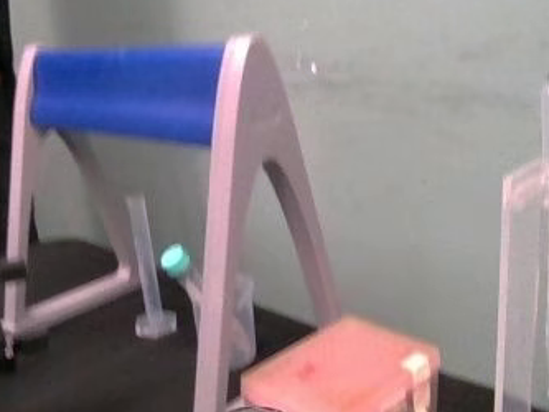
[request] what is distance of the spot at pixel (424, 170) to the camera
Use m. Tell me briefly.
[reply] The spot at pixel (424, 170) is at a depth of 0.798 metres.
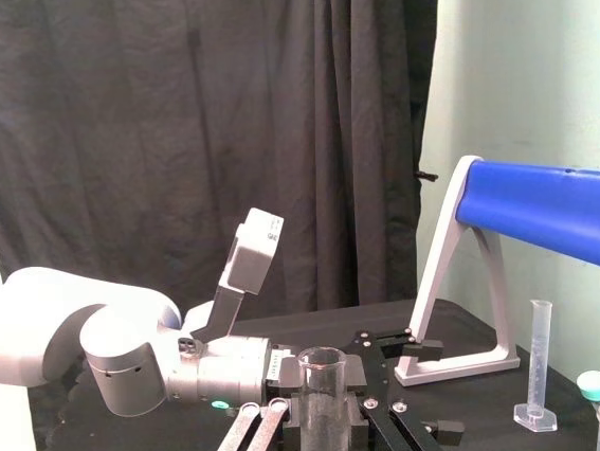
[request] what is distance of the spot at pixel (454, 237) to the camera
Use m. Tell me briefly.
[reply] The spot at pixel (454, 237) is at a depth of 0.481 metres.
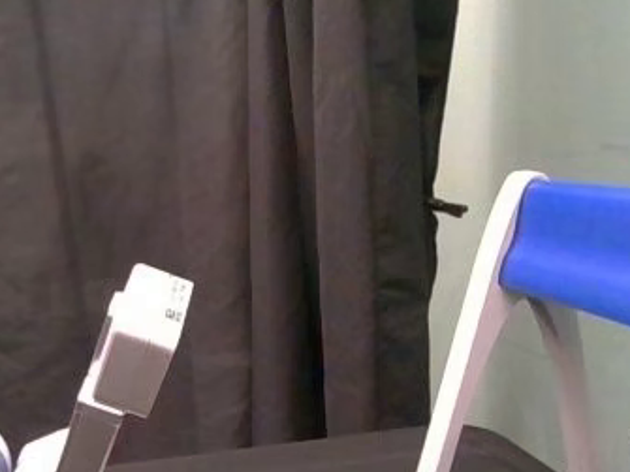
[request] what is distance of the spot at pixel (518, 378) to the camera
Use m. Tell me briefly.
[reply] The spot at pixel (518, 378) is at a depth of 1.198 metres.
